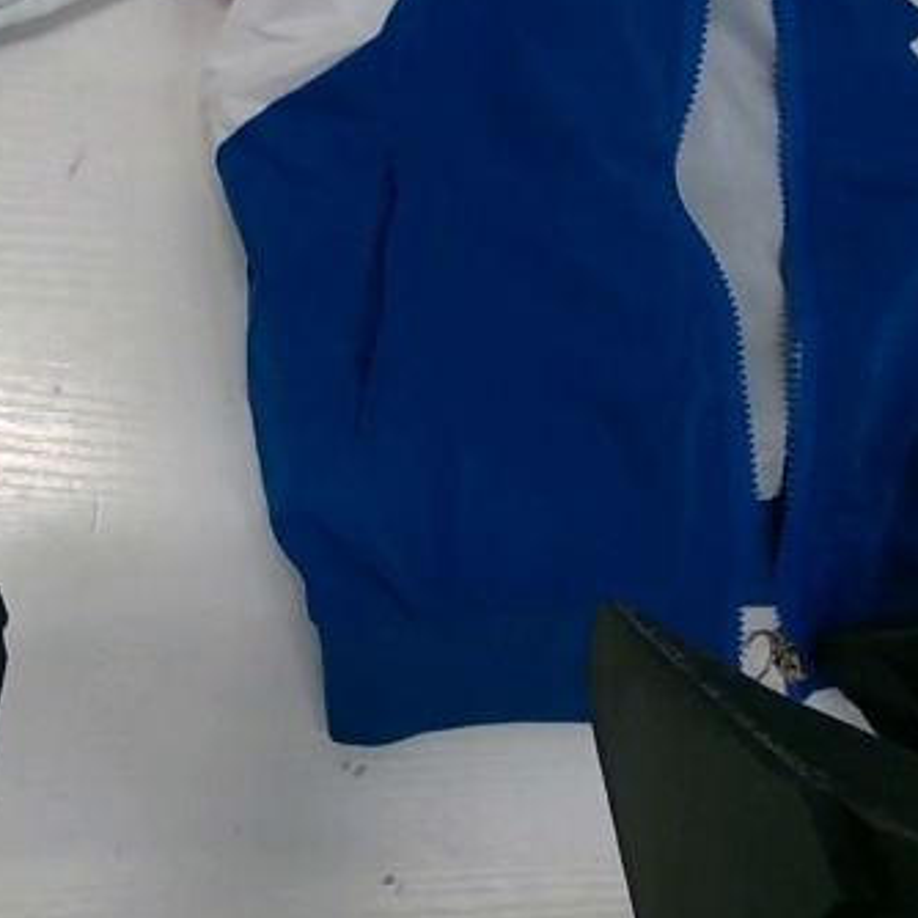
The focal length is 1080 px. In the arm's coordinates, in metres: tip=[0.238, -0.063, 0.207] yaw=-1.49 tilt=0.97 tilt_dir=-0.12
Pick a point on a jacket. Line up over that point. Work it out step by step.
Jacket: at (702, 188)
Where the gripper would land: (140, 589)
Error right in the image ≈ 0.200 m
Error up in the image ≈ 0.147 m
Image right, in the arm's axes = (cos(yaw), sin(yaw)) = (cos(-1.49), sin(-1.49)) = (0.081, -0.997)
Image up, in the arm's axes = (-sin(yaw), cos(yaw)) = (0.997, 0.081)
Move = error right * image right + error up * image up = 0.200 * (0.081, -0.997) + 0.147 * (0.997, 0.081) = (0.163, -0.187) m
New position = tip + move = (0.238, -0.063) + (0.163, -0.187) = (0.401, -0.250) m
Distance to move = sqrt(0.163^2 + (-0.187)^2) = 0.248 m
Lined up to begin with (within 0.02 m)? 0.248 >= 0.02, so no
